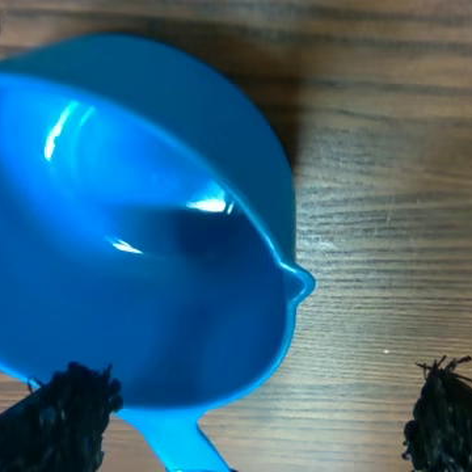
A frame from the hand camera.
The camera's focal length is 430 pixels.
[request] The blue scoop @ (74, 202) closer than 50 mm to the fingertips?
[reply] no
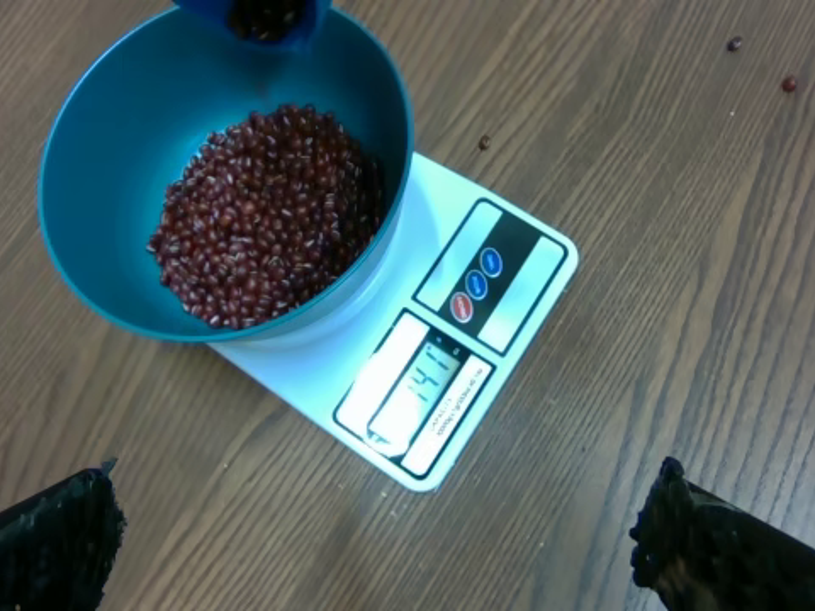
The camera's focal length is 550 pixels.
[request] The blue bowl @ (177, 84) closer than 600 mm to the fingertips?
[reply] yes
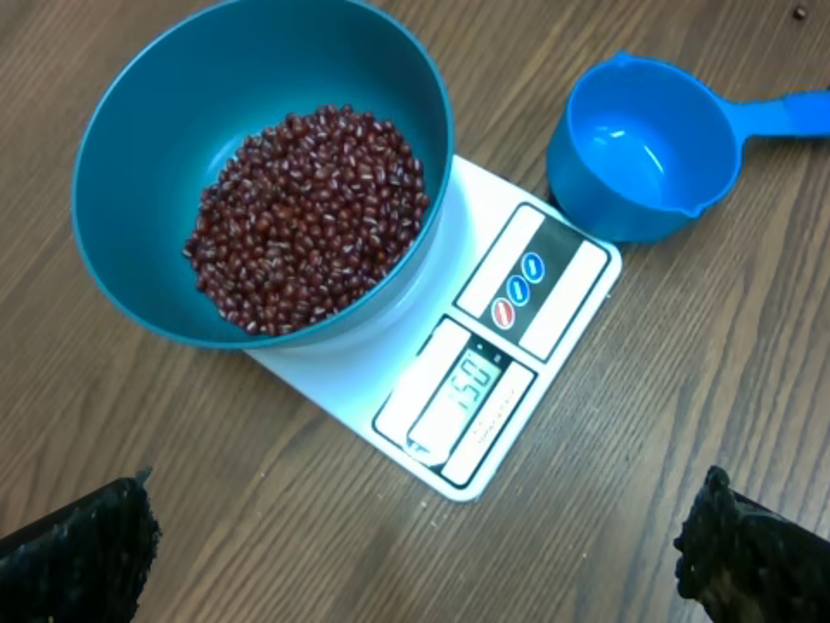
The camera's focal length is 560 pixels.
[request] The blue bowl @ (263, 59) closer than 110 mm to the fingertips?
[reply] no
